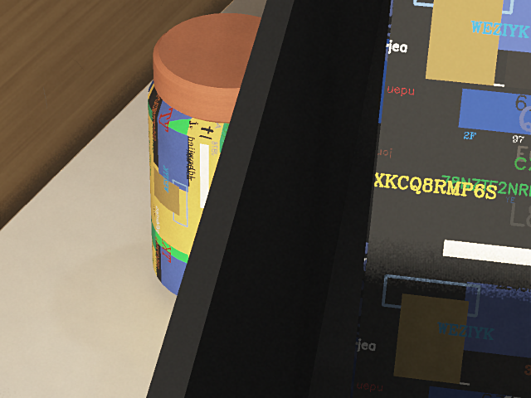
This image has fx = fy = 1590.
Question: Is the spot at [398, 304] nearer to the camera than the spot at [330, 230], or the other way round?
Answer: The nearer one is the spot at [398, 304].

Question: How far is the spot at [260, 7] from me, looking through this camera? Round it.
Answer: Close to 81 cm.

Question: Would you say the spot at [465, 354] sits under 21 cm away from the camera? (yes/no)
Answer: No.

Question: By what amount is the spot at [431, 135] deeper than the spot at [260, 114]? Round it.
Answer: The gap is 14 cm.

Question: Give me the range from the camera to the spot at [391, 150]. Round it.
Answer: That's 48 cm.

